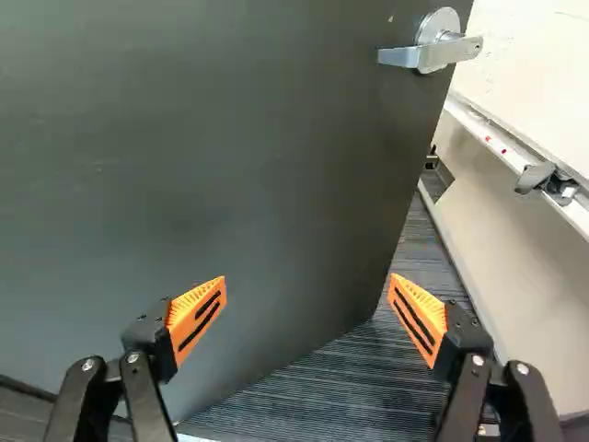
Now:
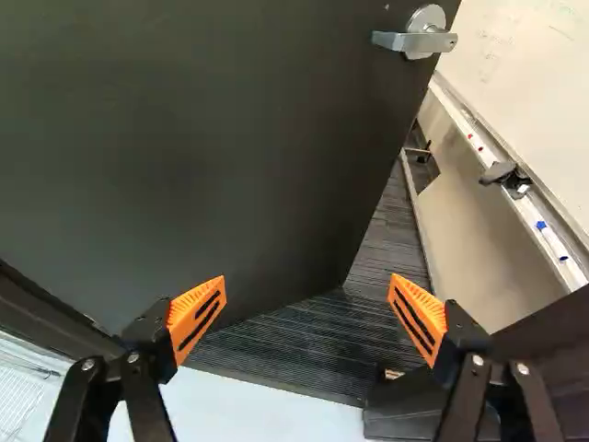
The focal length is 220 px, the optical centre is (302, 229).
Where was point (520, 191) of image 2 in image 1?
[566, 195]
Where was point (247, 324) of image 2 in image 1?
[272, 379]
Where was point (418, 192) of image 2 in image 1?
[434, 202]
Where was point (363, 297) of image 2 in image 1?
[397, 330]
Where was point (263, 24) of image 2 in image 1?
[249, 64]
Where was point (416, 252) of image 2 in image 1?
[447, 270]
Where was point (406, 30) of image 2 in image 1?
[416, 42]
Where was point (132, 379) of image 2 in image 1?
on the gripper
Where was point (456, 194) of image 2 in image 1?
[479, 200]
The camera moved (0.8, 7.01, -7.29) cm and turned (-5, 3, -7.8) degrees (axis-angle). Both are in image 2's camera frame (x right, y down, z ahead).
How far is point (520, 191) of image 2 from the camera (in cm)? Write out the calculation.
Match in image 1: (566, 195)
Lens distortion: too large to triangulate
Depth by eye: about 65.1 cm
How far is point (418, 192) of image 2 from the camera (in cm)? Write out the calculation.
Match in image 1: (434, 202)
Lens distortion: small
Corrected for the turn = (434, 202) rotated by (5, -3, 7.8) degrees = (424, 201)
Disparity in y = 201 - 192 = 9 px, too small to triangulate
Depth by eye: about 172.0 cm
